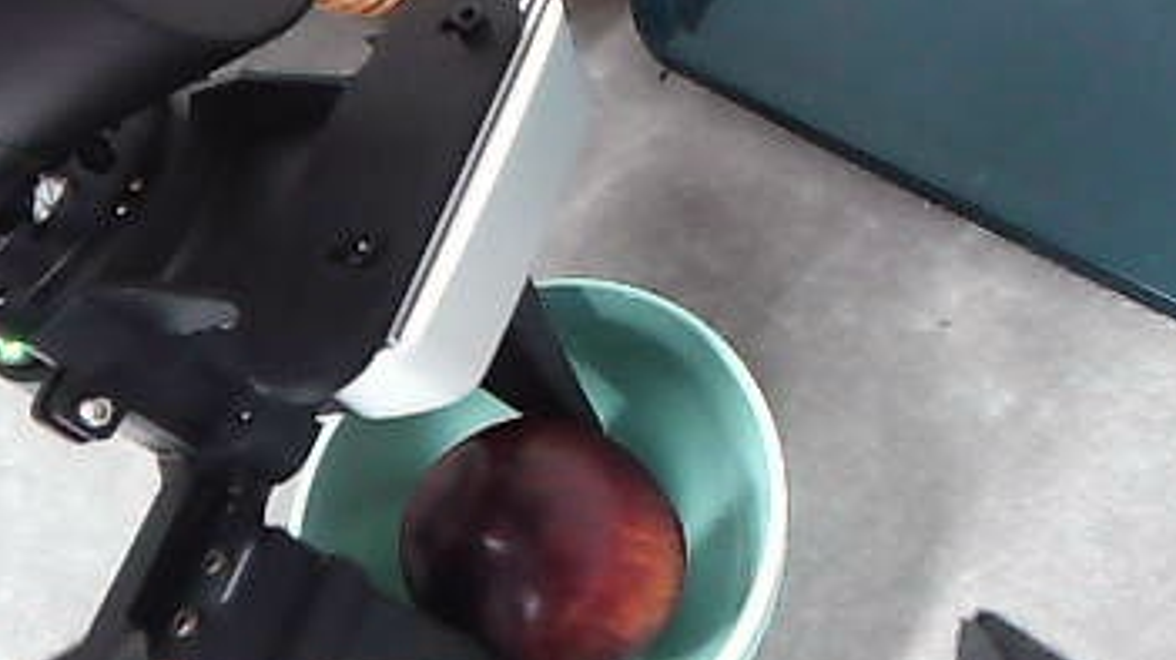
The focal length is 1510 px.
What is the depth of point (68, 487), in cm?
45.8
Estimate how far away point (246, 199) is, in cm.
23.6
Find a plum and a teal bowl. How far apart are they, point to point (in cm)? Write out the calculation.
Plum: pixel (541, 534), depth ≈ 29.7 cm
Teal bowl: pixel (675, 393), depth ≈ 33.7 cm
Gap across the image ≈ 3.9 cm
Depth gap = 33.7 - 29.7 = 4.0 cm
Total distance = √(gap across the image² + depth gap²) = √(3.9² + 4.0²) = 5.6 cm
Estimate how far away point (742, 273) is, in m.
0.41
